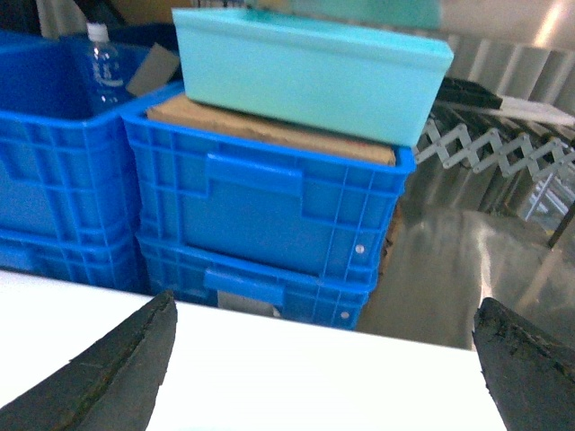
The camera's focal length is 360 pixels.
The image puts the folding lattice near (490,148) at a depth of 126.2 cm.
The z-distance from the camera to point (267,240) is 43.6 cm.
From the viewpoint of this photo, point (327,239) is 42.1 cm away.
